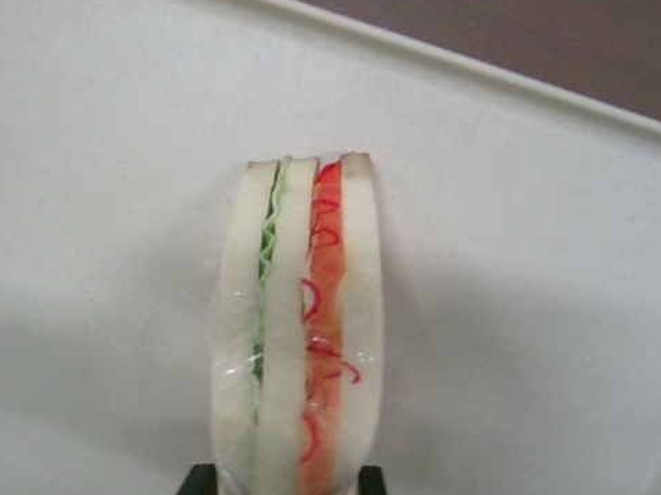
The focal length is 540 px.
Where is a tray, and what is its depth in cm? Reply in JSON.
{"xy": [50, 258], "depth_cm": 21.2}
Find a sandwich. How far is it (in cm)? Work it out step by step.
Pixel: (298, 356)
Opposite edges: (210, 390), (381, 390)
Size in the image = 381 - 210 = 171 px
True size ≈ 4.8 cm
Distance = focal length * true size / size in the image = 540 * 4.8 / 171 = 15.2 cm
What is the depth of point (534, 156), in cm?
20.0
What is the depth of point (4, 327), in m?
0.221
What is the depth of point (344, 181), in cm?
18.8
